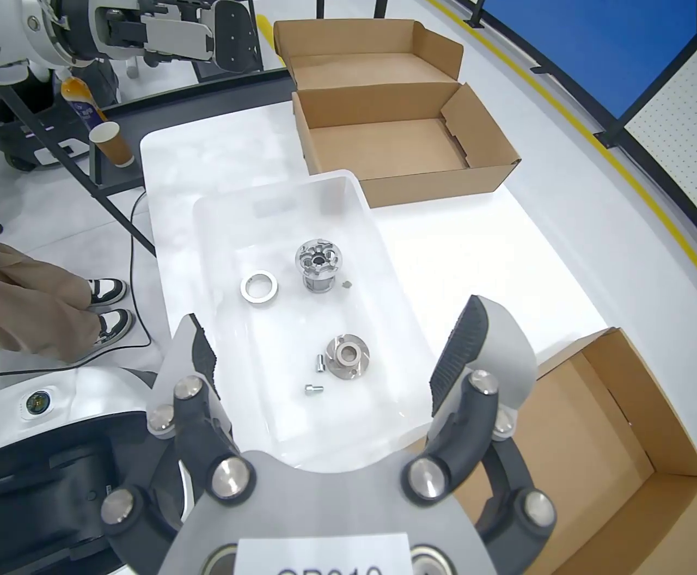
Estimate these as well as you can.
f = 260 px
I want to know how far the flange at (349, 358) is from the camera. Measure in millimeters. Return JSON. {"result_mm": 325}
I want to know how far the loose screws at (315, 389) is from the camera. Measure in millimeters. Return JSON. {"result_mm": 307}
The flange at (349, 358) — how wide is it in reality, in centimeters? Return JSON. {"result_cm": 5.6}
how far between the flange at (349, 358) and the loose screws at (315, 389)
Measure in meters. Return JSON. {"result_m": 0.055}
